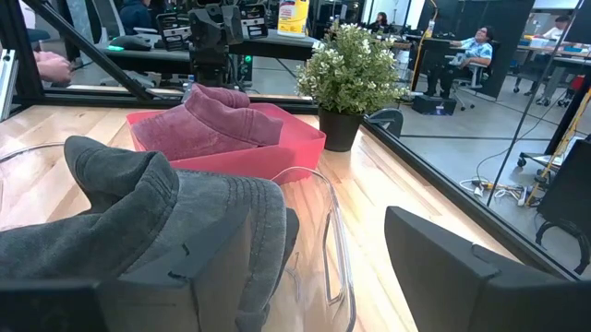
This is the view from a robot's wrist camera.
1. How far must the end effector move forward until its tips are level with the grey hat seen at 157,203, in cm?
Around 6cm.
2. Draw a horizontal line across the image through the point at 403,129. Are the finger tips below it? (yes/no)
Yes.
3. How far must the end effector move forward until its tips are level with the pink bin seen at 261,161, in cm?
Around 28cm.
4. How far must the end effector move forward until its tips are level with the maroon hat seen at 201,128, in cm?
Around 29cm.
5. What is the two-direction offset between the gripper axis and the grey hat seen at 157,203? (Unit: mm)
Left 92mm, then down 26mm.
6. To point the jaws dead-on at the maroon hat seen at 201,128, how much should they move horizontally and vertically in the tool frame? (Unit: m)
Left 0.13m, then down 0.03m.
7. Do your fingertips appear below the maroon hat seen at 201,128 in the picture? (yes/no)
Yes.
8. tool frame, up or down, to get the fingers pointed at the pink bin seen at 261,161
Down.
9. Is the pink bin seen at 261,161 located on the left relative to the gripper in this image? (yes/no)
Yes.
